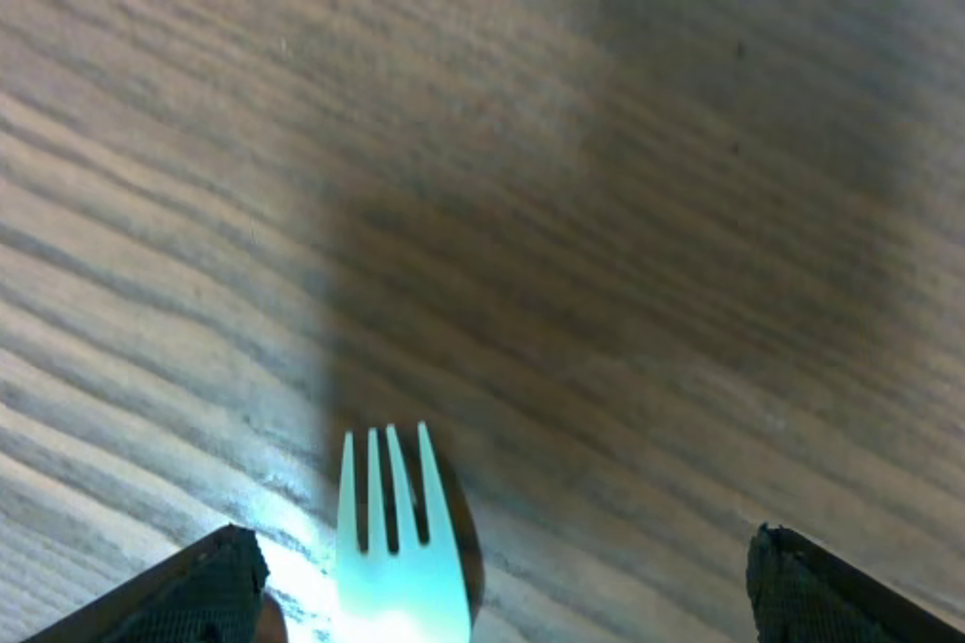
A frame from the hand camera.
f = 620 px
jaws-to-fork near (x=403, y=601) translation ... 0.018 m left, then 0.027 m down, then 0.016 m forward
